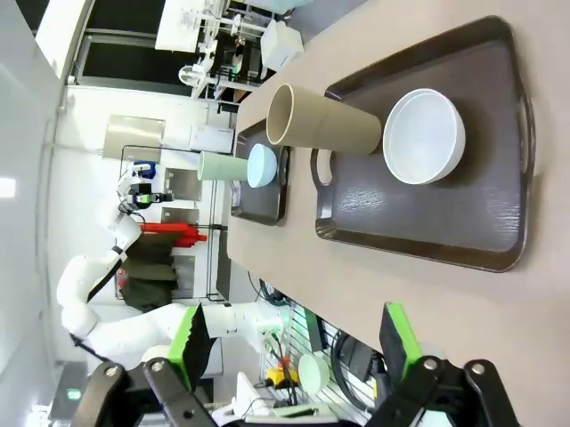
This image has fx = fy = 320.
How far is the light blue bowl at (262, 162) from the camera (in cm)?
78.5
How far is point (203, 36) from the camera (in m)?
2.922
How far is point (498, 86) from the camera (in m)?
0.290
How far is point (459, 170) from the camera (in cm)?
34.7
